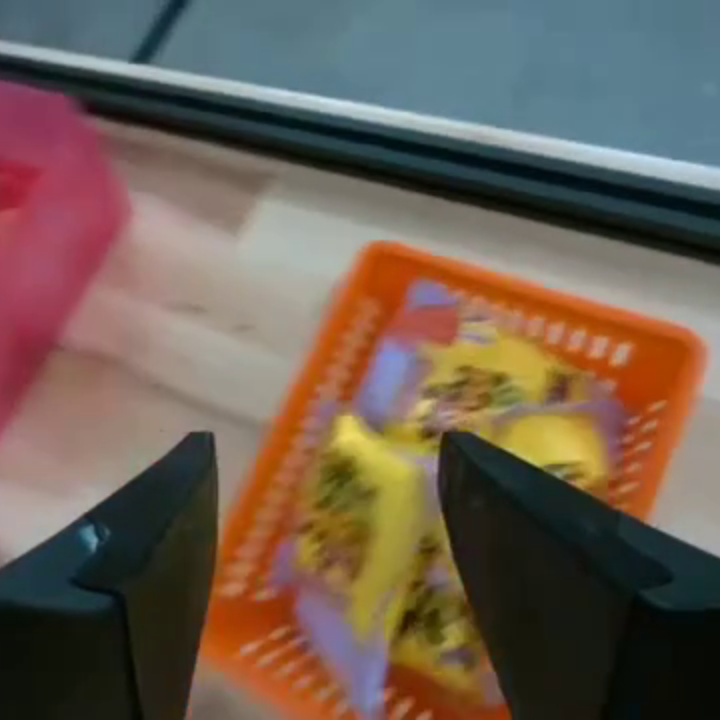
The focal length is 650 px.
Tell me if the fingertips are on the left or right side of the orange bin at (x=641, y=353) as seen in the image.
left
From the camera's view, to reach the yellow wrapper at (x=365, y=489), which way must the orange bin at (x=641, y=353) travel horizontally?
left
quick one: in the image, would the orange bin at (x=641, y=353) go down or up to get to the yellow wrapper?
down
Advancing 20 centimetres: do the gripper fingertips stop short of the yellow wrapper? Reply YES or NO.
NO
